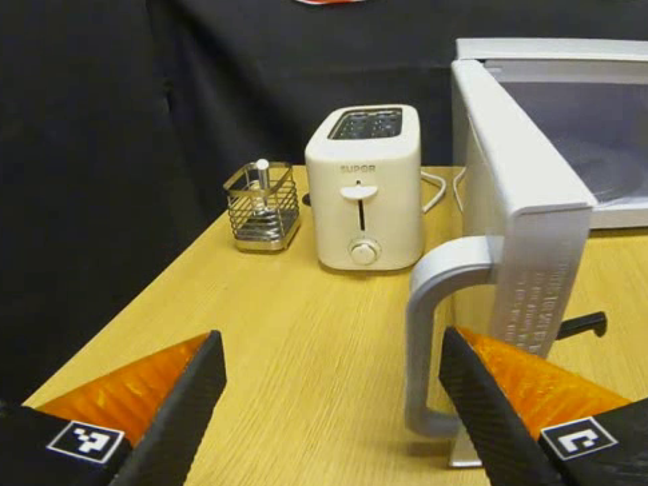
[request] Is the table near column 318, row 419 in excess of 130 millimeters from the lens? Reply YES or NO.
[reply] YES
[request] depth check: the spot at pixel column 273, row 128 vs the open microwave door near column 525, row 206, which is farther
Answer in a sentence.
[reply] As for the spot at pixel column 273, row 128 and the open microwave door near column 525, row 206, the farther away is the spot at pixel column 273, row 128.
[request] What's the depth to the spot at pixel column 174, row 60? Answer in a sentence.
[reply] The z-distance from the camera to the spot at pixel column 174, row 60 is 73.7 centimeters.
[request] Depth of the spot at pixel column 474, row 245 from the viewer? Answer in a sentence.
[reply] The spot at pixel column 474, row 245 sits 15.3 centimeters from the camera.
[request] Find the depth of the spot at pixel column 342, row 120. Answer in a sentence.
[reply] The spot at pixel column 342, row 120 is at a depth of 50.5 centimeters.
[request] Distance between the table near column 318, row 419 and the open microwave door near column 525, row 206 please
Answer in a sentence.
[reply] A straight line from the table near column 318, row 419 to the open microwave door near column 525, row 206 would be 27.2 centimeters long.
